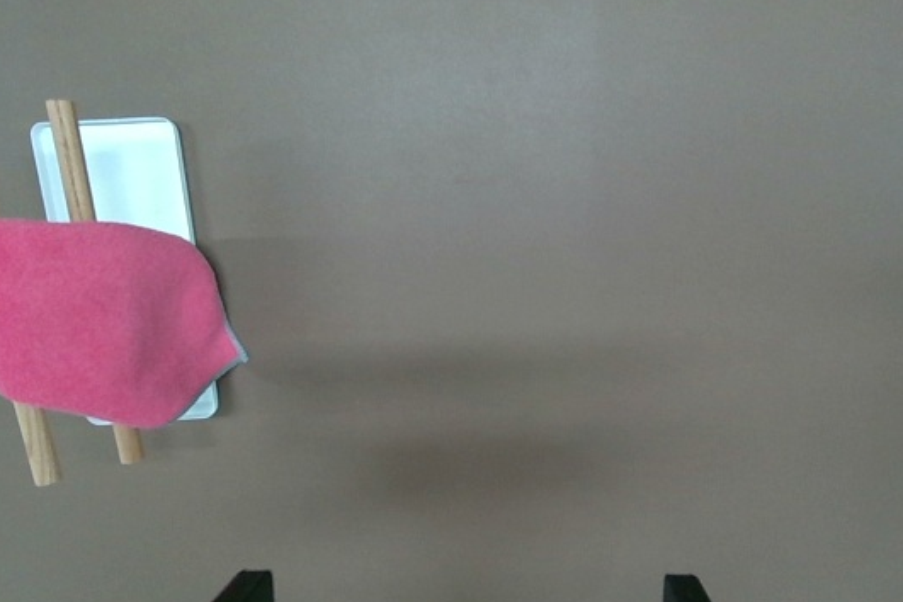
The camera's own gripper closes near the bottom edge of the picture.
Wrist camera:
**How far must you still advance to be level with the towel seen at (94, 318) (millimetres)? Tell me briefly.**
264 millimetres more.

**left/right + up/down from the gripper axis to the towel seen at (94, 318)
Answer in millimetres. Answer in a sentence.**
The gripper should go 262 millimetres left and 49 millimetres up.

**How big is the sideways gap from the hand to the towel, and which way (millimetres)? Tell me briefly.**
Roughly 262 millimetres left.

